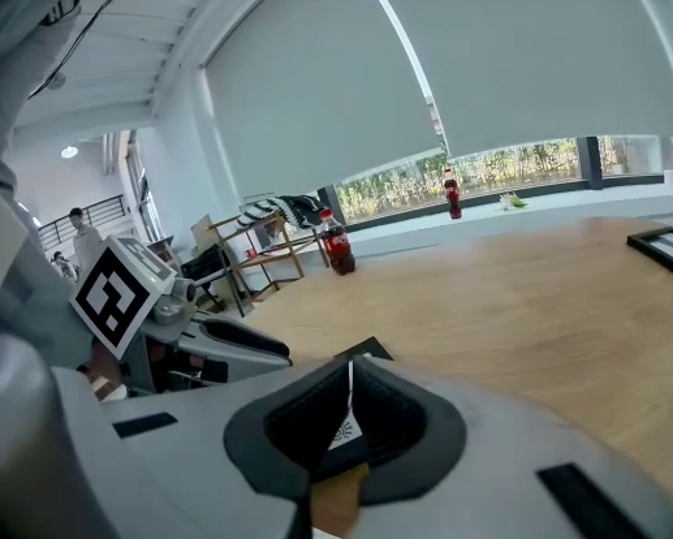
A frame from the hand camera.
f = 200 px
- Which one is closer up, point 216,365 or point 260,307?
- point 216,365
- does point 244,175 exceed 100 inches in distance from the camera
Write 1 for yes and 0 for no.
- 0
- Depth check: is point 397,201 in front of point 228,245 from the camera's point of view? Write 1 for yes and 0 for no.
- 1
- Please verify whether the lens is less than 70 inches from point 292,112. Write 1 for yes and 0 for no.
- 1
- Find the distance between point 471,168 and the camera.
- 36.6 inches
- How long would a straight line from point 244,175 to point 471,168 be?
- 73.3 inches
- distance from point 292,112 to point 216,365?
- 62.7 inches
